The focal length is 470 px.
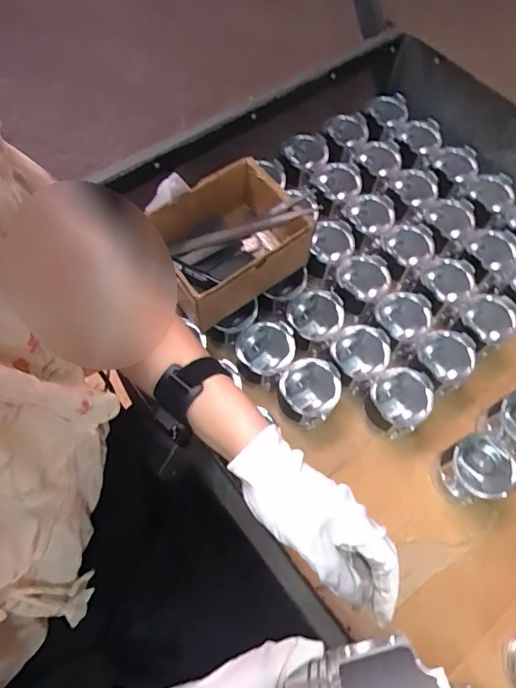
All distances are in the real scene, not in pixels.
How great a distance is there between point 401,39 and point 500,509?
30.07 inches

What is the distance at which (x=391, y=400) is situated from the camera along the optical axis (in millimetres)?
684

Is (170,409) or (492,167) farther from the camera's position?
(492,167)

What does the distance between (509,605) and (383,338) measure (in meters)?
0.380

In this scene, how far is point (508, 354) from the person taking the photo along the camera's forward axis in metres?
0.751

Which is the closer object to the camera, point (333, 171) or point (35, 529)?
point (35, 529)

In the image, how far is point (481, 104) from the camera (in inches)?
31.21

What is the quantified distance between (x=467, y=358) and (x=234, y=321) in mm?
341

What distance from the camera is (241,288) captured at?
0.628m

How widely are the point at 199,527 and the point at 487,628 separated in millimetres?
403

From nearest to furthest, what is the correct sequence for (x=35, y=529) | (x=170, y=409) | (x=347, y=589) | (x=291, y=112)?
(x=35, y=529), (x=347, y=589), (x=170, y=409), (x=291, y=112)

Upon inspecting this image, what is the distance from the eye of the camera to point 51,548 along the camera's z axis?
0.968 ft

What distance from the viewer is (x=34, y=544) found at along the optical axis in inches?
10.28

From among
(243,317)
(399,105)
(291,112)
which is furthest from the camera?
(399,105)

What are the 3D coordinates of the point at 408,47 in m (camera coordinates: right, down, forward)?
(0.255, -0.503, 0.817)

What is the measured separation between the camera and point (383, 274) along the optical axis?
2.395 feet

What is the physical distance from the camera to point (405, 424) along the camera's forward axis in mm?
634

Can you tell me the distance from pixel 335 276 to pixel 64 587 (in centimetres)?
56.4

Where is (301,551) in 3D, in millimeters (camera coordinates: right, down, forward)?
(30, 141, 316)

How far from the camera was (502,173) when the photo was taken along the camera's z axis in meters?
0.817

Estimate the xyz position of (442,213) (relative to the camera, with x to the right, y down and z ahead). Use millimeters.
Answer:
(318, -224, 818)

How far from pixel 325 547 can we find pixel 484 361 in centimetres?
53.3

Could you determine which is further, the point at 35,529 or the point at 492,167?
the point at 492,167
